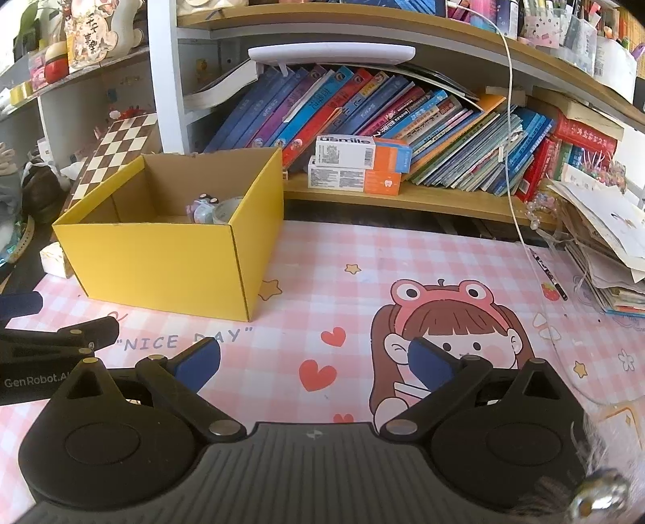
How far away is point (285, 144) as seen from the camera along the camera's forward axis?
0.478m

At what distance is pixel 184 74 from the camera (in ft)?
1.327

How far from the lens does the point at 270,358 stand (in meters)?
0.275

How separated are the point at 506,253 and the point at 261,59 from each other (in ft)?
1.511

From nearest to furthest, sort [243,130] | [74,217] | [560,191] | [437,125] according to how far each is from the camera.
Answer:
[74,217]
[560,191]
[437,125]
[243,130]

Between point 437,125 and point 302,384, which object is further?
point 437,125

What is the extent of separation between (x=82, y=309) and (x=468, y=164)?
0.640 m

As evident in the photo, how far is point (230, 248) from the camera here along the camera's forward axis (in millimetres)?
245

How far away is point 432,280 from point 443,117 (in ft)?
0.916

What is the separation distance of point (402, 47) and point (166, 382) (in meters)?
0.401

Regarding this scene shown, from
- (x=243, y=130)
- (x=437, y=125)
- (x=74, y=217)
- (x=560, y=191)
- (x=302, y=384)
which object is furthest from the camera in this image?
(x=243, y=130)

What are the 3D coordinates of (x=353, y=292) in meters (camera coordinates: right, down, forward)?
(0.047, 0.027, 0.347)

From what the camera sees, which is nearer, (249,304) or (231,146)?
(249,304)

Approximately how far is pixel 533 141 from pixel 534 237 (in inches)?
8.00

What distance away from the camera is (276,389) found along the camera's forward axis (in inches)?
9.82

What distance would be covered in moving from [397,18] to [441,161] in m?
0.259

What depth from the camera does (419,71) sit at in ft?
1.268

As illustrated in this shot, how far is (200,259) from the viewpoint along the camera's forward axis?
0.255 metres

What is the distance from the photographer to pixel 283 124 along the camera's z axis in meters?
0.455

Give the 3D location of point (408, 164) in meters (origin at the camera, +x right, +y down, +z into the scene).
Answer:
(0.146, -0.158, 0.424)

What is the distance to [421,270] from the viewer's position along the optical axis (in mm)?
379

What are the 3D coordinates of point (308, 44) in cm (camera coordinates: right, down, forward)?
(-0.5, -27.3, 29.3)

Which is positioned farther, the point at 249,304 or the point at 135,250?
the point at 249,304
